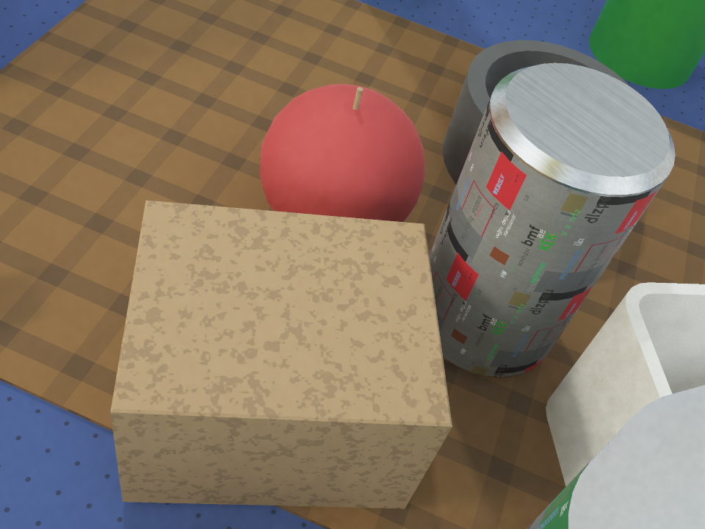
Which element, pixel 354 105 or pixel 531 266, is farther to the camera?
pixel 354 105

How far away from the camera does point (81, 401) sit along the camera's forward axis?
0.984 feet

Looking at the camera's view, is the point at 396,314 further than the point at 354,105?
No

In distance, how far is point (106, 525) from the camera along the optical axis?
0.275 meters

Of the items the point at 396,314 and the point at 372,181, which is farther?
the point at 372,181

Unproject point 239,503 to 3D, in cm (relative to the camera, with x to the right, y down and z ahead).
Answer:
(-4.1, 8.7, 28.4)

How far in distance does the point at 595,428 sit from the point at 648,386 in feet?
0.129

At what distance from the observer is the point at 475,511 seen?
29.9 centimetres

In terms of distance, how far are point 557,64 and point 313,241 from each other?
109 millimetres

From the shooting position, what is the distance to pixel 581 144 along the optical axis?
0.255 meters

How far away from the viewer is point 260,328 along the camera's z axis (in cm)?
25.3

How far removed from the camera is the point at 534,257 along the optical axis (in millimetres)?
274

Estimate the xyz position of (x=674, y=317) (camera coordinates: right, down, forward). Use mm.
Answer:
(122, 20, 294)

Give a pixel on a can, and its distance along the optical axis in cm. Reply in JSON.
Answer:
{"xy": [541, 211], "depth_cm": 25.9}

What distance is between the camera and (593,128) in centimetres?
26.2

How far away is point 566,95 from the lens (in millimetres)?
271

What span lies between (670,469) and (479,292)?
15.4 centimetres

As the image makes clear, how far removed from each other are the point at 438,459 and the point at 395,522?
3.3 cm
